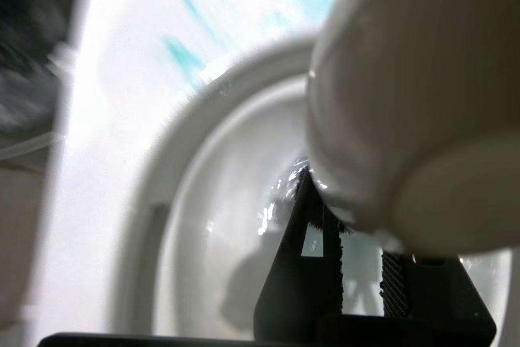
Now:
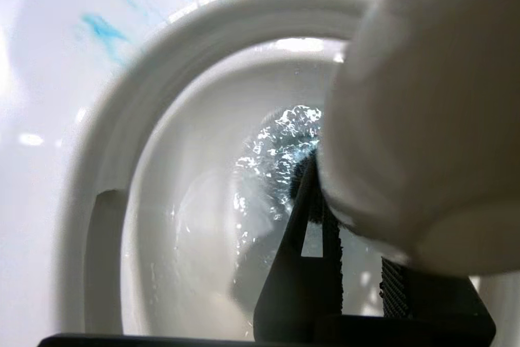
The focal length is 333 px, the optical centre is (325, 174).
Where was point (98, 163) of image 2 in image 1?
[158, 176]
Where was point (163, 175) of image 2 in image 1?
[204, 190]
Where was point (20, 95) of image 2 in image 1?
[96, 107]
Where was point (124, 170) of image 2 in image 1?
[174, 183]
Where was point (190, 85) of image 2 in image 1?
[243, 107]
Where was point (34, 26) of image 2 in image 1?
[117, 45]
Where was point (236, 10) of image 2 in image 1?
[304, 44]
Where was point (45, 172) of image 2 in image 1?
[112, 182]
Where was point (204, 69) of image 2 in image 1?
[258, 93]
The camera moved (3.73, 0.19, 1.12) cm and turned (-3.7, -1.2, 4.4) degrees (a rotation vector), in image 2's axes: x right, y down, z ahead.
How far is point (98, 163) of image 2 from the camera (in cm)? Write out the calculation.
In image 1: (158, 176)
Lens distortion: small
With the camera's turn undone = (158, 176) rotated by (3.7, 1.2, -4.4) degrees = (166, 167)
Parallax in x = 166 - 98 = 68 px
Pixels from centre = 166 - 325 = -159 px
Depth = (focal length * move right - pixels from centre * move ahead) / parallax = (333 * 3.73 - (-159) * 1.12) / 68 = (1242.09 - (-178.08)) / 68 = 1420.17 / 68 = 20.9 cm
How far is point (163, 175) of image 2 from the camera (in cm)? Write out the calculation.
In image 1: (204, 190)
Lens distortion: small
With the camera's turn undone = (204, 190) rotated by (3.7, 1.2, -4.4) degrees = (213, 177)
Parallax in x = 213 - 163 = 50 px
Pixels from centre = 213 - 325 = -112 px
Depth = (focal length * move right - pixels from centre * move ahead) / parallax = (333 * 3.73 - (-112) * 1.12) / 50 = (1242.09 - (-125.44)) / 50 = 1367.53 / 50 = 27.4 cm
